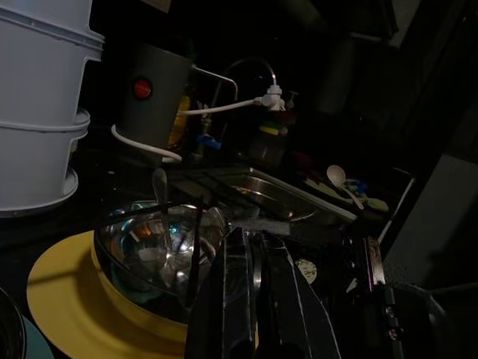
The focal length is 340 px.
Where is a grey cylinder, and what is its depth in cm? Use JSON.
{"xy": [158, 74], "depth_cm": 65.5}
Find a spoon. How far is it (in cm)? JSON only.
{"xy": [334, 172], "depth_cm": 119.0}
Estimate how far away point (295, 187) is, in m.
1.078
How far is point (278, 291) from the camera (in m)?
0.076
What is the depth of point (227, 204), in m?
0.620
